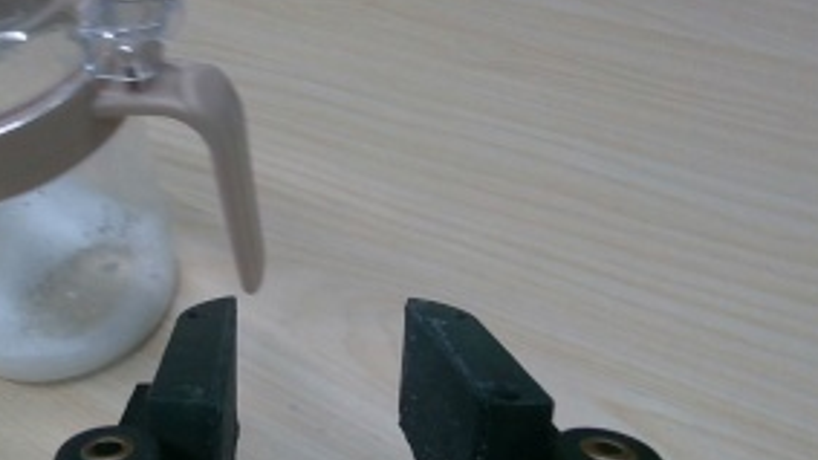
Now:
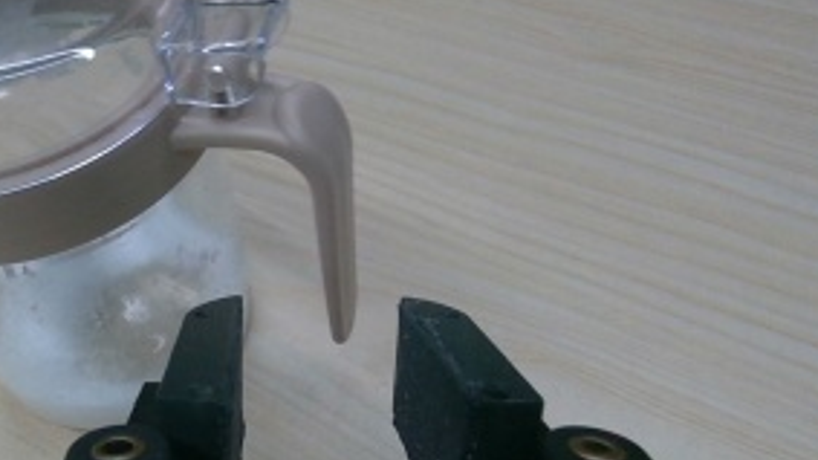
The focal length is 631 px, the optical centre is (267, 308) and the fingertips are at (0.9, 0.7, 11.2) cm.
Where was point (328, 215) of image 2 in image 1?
[227, 173]
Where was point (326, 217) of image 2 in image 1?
[227, 175]
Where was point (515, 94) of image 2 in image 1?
[409, 95]
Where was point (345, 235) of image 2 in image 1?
[245, 192]
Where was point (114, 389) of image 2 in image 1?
[55, 344]
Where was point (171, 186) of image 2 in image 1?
[95, 148]
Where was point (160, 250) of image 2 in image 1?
[89, 206]
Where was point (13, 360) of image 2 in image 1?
out of view
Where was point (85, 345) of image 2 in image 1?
[30, 305]
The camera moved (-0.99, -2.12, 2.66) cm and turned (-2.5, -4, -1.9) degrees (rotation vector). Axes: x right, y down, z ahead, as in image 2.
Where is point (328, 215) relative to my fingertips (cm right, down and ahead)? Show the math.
In image 1: (227, 173)
Lens distortion: small
Without the rotation = (227, 173) rotated by (2.5, 4, 1.9) degrees = (276, 144)
Parallax in y = 144 - 215 = -71 px
Pixels from centre = 144 - 308 = -164 px
Depth = (focal length * move down - pixels from centre * move ahead) / parallax = (631 * (-2.12) - (-164) * 2.66) / (-71) = (-1337.72 - (-436.24)) / (-71) = -901.48 / (-71) = 12.7 cm
Right of the camera = (x - centre x) * depth / focal length = (328 - 267) * 12.7 / 631 = 1.2 cm
Down from the camera = (y - centre y) * depth / focal length = (215 - 308) * 12.7 / 631 = -1.9 cm
From the fingertips = (right, down, depth) - fingertips = (1.2, -1.9, 12.7) - (0.9, 0.7, 11.2) = (0.3, -2.6, 1.5) cm
Between the fingers? no
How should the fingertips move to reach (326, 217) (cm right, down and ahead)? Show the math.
In image 1: (227, 175)
Lens distortion: small
Without the rotation = (227, 175) rotated by (2.5, 4, 1.9) degrees = (276, 146)
Parallax in y = 146 - 217 = -71 px
Pixels from centre = 146 - 308 = -162 px
Depth = (focal length * move down - pixels from centre * move ahead) / parallax = (631 * (-2.12) - (-162) * 2.66) / (-71) = (-1337.72 - (-430.92)) / (-71) = -906.8 / (-71) = 12.8 cm
Right of the camera = (x - centre x) * depth / focal length = (326 - 267) * 12.8 / 631 = 1.2 cm
Down from the camera = (y - centre y) * depth / focal length = (217 - 308) * 12.8 / 631 = -1.8 cm
From the fingertips = (right, down, depth) - fingertips = (1.2, -1.8, 12.8) - (0.9, 0.7, 11.2) = (0.3, -2.5, 1.6) cm
Between the fingers? no
